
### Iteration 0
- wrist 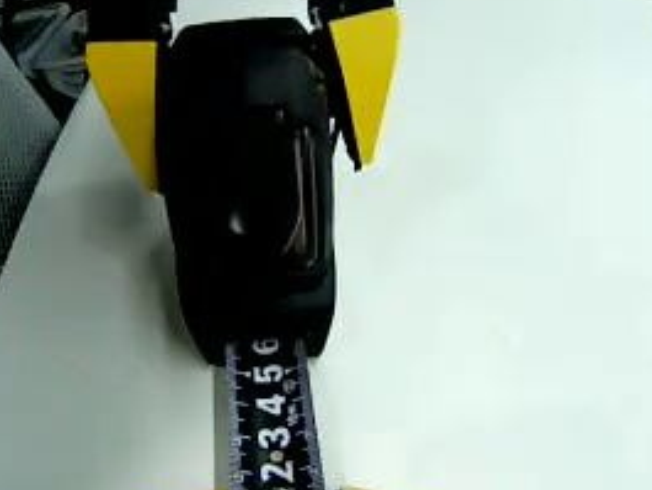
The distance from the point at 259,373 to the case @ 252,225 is 4.3 centimetres.
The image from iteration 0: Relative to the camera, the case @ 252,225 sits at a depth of 12.9 centimetres.

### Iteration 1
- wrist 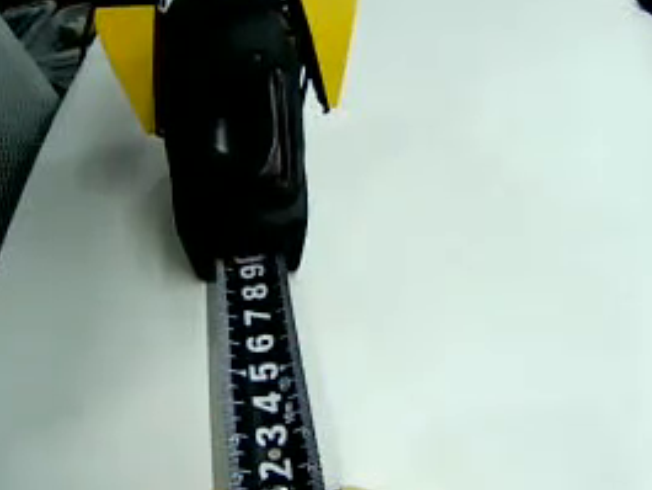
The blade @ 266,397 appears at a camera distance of 13.5 centimetres.
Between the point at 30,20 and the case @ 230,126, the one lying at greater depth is the point at 30,20.
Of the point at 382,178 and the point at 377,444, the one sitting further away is the point at 382,178.
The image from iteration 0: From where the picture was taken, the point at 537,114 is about 27.2 centimetres away.
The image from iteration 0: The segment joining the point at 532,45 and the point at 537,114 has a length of 11.0 centimetres.
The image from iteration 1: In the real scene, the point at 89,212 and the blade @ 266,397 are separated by 12.1 centimetres, point to point.
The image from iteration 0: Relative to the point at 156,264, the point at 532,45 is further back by 16.2 centimetres.
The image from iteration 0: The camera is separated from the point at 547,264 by 19.0 centimetres.
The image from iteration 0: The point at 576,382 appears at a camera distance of 15.2 centimetres.
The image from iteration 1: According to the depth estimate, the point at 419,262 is 18.9 centimetres from the camera.
